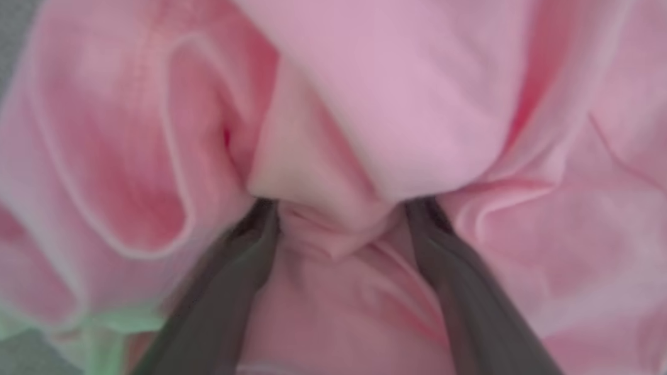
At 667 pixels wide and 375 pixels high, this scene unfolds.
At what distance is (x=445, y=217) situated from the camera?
90mm

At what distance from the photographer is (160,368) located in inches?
2.23

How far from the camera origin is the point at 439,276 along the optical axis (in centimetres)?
8.2

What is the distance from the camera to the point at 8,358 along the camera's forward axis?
90 mm

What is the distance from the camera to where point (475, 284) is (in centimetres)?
7.3

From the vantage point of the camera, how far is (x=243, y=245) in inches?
3.29

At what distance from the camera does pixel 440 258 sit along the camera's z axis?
8.3cm

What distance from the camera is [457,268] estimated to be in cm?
7.8
